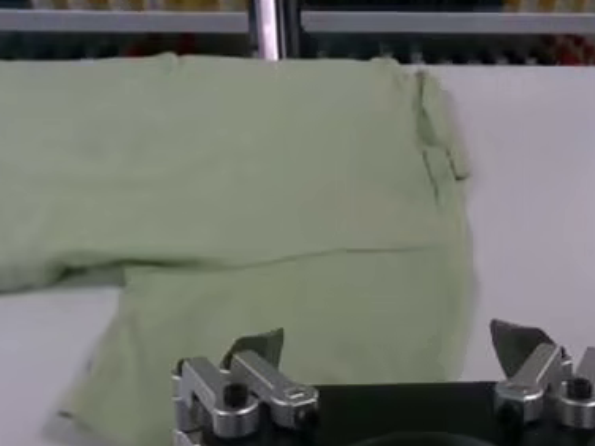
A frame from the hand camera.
pixel (287, 290) distance to camera: 0.298 m
camera range to pixel (285, 313): 0.284 m
pixel (405, 260) camera distance: 0.314 m
depth reading for pixel (56, 139): 0.461 m
greater camera distance (pixel (494, 103), pixel (72, 424)): pixel (494, 103)
line length pixel (56, 139) to pixel (296, 343): 0.303 m
